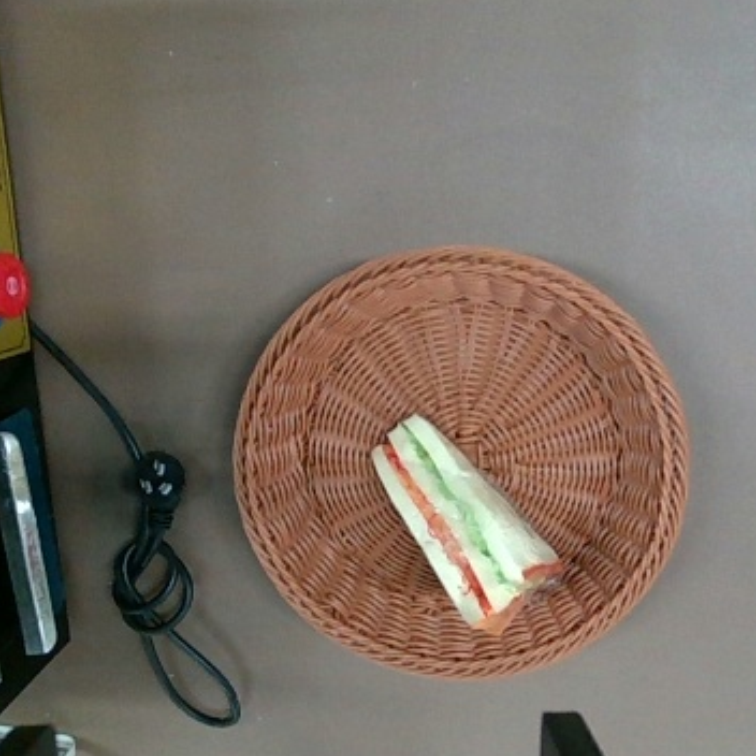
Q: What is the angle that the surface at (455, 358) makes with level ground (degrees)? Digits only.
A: 3
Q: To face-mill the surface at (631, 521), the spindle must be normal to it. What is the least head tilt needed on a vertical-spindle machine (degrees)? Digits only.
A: 60
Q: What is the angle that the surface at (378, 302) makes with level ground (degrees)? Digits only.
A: 56
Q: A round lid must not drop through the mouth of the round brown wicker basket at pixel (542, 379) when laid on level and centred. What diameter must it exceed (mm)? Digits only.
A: 272
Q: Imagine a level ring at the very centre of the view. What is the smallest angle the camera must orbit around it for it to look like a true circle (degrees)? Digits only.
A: 13
